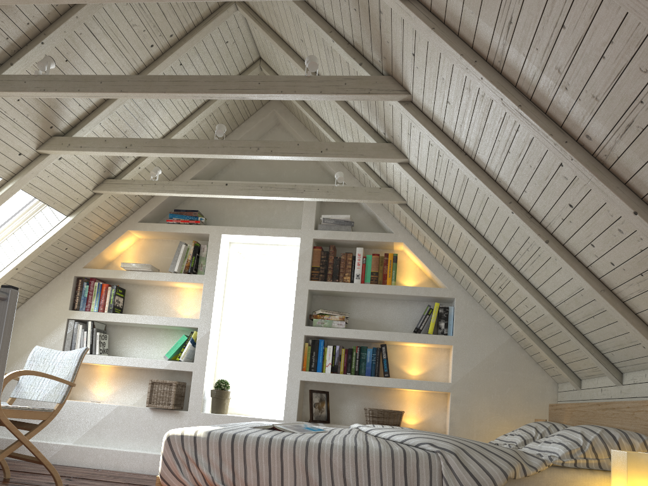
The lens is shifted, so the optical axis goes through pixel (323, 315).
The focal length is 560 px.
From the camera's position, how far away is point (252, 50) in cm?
371

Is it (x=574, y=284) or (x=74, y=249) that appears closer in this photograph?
(x=574, y=284)

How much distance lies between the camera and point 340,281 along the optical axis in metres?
4.04

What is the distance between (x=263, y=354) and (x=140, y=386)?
3.17 feet

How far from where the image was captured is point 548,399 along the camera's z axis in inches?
145

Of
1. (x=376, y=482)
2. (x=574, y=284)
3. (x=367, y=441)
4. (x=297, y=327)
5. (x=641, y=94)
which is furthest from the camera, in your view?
(x=297, y=327)

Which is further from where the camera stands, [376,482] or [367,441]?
[367,441]

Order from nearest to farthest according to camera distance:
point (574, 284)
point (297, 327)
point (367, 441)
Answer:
point (367, 441) < point (574, 284) < point (297, 327)

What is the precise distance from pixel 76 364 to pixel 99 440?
118 cm

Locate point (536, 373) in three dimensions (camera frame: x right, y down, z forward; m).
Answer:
(1.42, 0.39, 3.72)

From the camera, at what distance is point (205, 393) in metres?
4.05

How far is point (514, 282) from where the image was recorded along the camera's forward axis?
2.80m

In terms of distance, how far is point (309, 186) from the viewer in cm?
357

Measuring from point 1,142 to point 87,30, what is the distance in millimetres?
769

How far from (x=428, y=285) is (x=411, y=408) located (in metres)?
0.91

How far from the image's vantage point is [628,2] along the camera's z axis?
1.09 m

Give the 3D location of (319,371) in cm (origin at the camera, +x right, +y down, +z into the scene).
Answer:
(-3, 40, 394)

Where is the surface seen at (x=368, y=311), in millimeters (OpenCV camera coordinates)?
(331, -27, 4135)

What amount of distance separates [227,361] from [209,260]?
0.79 m

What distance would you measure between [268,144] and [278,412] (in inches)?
77.6

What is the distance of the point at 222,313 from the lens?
4277 millimetres

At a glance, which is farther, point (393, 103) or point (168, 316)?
point (168, 316)

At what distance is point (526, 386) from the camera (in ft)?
12.2
